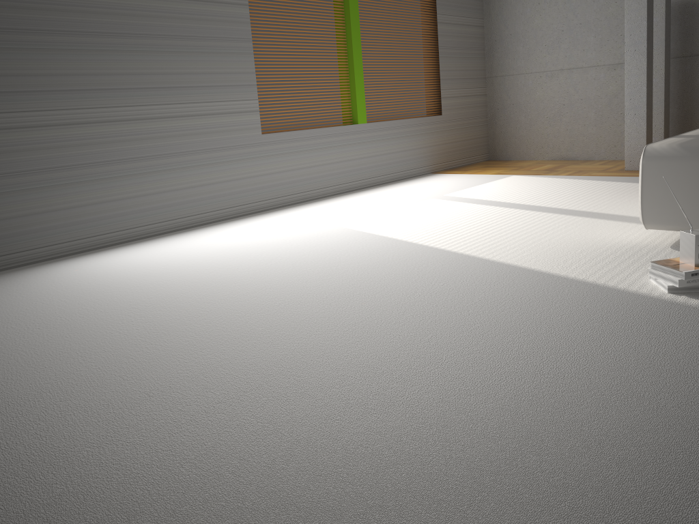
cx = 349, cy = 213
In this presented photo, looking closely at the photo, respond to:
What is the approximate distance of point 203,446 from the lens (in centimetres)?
154

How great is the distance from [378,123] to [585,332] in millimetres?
4515

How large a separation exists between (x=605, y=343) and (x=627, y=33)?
478 cm

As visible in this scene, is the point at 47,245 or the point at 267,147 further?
the point at 267,147

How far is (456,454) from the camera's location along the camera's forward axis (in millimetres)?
1419

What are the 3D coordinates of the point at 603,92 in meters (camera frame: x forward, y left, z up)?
(6.98, -2.94, 1.40)

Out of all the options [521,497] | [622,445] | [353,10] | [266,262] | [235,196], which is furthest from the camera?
[353,10]

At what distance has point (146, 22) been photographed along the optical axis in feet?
14.3

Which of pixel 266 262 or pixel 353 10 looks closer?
pixel 266 262

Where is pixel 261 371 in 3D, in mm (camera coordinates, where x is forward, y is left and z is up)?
(1967, 286, -514)

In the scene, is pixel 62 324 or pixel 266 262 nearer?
pixel 62 324

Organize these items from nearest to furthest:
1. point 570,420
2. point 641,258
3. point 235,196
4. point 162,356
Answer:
point 570,420 < point 162,356 < point 641,258 < point 235,196

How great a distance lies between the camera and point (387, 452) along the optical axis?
1.45m

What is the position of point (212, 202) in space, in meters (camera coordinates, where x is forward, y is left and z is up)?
(4.86, 1.10, 0.09)

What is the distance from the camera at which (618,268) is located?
2787 mm

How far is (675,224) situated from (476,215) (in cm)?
148

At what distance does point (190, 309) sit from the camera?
8.79 feet

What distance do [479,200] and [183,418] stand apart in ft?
12.1

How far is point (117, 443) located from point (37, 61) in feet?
10.0

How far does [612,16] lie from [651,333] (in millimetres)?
5750

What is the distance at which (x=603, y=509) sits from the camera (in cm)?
120

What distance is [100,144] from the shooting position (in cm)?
415

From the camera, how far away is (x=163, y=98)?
4484 mm
